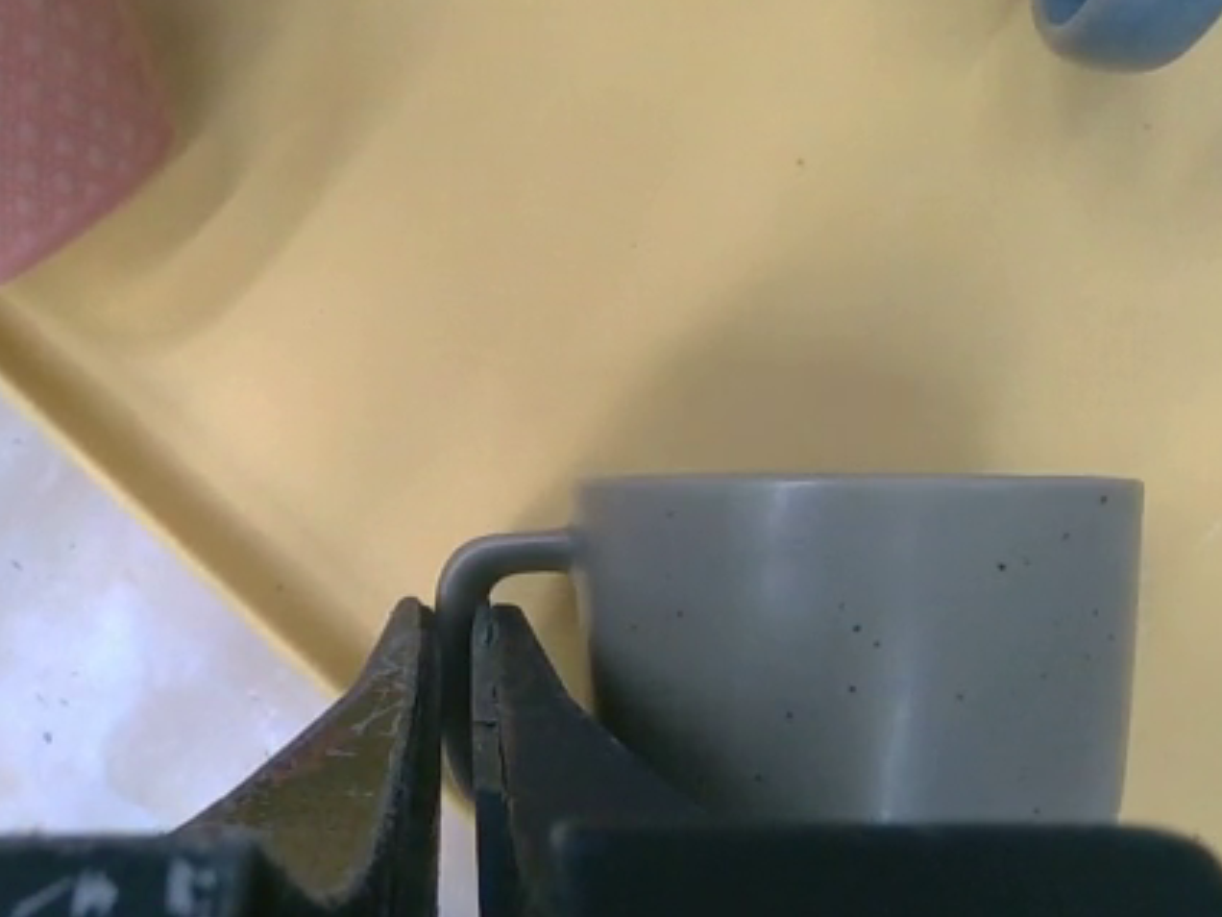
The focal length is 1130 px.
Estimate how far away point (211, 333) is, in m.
0.18
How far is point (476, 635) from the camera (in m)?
0.14
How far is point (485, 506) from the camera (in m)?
0.18
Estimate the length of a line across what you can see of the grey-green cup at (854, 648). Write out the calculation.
Real size ~ 7.4 cm
Opposite edges: (442, 648), (1134, 648)
Size in pixels = 1134 - 442 = 692 px
